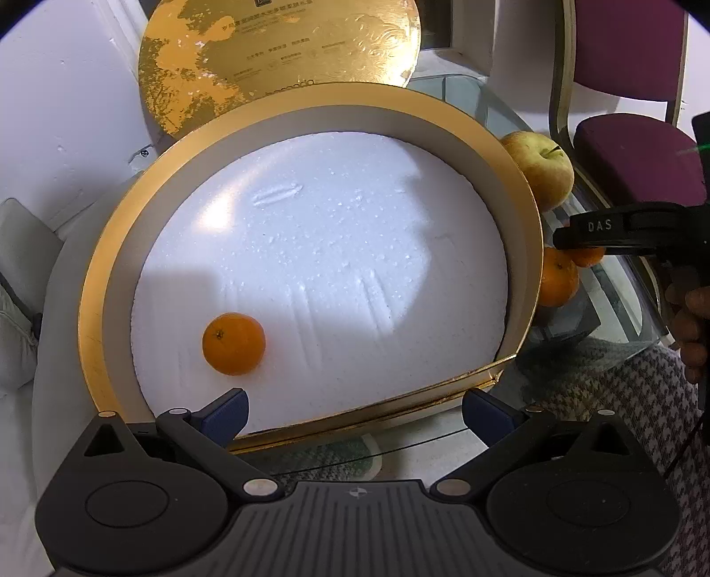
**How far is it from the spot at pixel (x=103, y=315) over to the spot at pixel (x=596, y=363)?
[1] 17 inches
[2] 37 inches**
1

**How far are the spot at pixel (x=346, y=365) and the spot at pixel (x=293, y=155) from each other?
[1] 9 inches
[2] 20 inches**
1

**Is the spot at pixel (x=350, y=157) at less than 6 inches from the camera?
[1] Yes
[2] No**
2

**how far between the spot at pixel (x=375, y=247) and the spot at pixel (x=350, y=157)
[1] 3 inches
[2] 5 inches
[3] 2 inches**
2

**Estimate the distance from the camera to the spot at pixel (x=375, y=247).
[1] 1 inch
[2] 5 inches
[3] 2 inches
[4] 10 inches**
4

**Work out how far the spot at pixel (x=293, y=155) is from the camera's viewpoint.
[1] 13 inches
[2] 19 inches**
1

